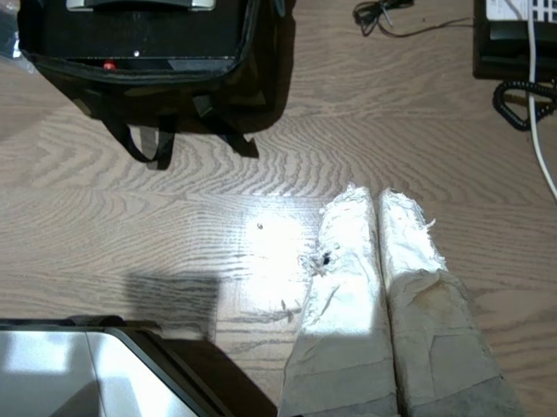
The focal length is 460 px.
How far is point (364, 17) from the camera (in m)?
0.763
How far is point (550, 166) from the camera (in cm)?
71.5
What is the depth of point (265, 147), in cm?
73.0
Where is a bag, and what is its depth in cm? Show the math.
Pixel: (160, 62)
Endpoints: (41, 73), (277, 73)
Span in pixels = 277 - 41 = 236 px
Physical span ≈ 31.7 cm
Depth = focal length * physical span / span in pixels = 460 * 31.7 / 236 = 61.8 cm
